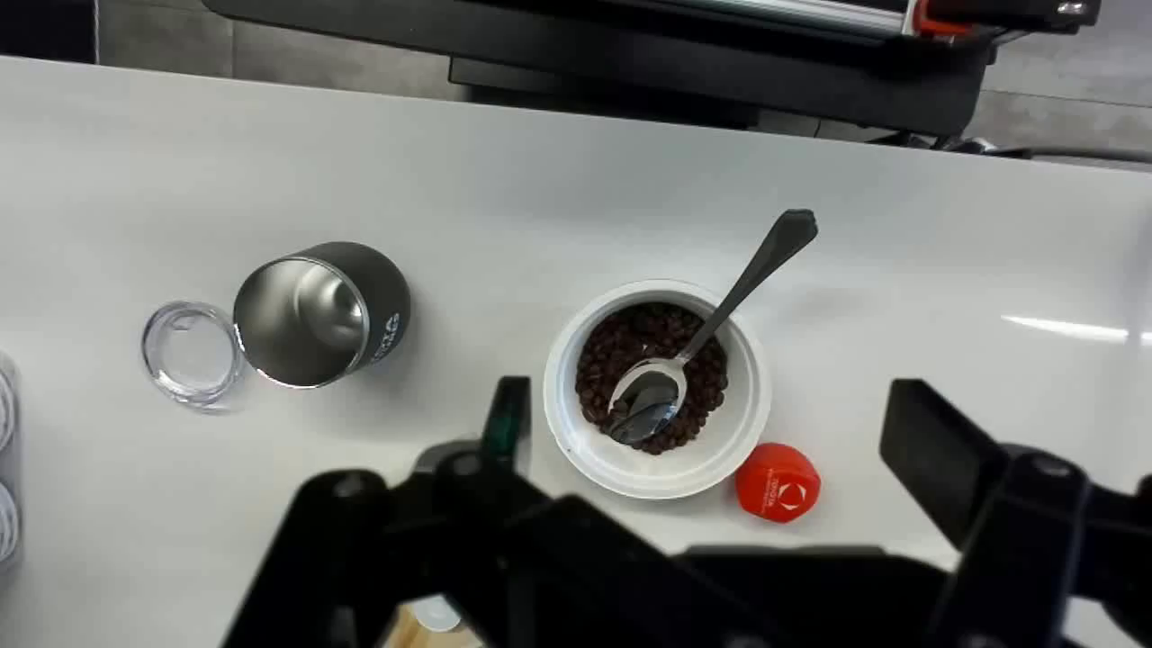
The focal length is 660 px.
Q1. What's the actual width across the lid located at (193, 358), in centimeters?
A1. About 8.0 centimeters, judging by the image.

